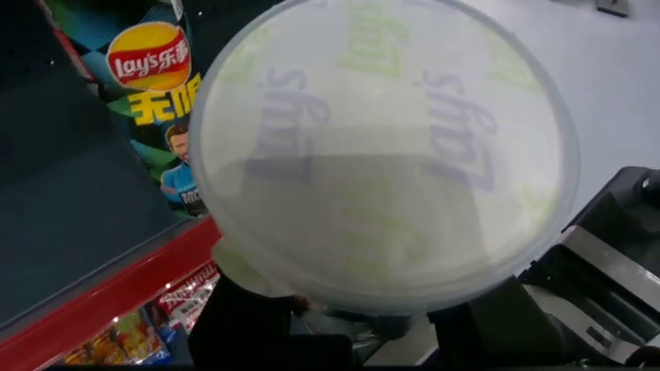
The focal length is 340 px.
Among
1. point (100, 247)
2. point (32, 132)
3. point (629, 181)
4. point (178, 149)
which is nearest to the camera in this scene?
point (178, 149)

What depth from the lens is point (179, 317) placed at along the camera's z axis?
2.005 feet

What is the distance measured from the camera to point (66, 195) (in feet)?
1.004

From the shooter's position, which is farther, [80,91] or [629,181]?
[629,181]

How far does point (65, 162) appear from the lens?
327mm

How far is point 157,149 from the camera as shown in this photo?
0.231 metres

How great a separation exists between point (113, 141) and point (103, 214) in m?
0.090

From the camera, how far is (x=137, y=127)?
0.697 feet

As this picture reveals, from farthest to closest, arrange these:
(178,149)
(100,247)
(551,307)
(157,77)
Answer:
(551,307) → (100,247) → (178,149) → (157,77)

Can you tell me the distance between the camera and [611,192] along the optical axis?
0.507m

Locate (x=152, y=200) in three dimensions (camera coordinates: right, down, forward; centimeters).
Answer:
(-16.5, 0.7, 30.7)

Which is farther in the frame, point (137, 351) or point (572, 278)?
point (137, 351)

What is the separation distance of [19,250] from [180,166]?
16.2cm

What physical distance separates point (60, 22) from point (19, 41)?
0.323m

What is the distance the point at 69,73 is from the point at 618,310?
0.738 m

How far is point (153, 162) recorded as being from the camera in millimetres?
240

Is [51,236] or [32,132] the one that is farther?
[32,132]

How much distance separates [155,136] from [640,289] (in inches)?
22.63

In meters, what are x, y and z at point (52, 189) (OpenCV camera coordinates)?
(-0.259, -0.003, 0.309)

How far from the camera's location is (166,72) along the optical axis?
191mm

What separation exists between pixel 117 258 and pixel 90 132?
0.529ft

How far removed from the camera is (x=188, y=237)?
0.293m

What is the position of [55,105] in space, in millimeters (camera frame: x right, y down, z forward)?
(-310, -97, 372)
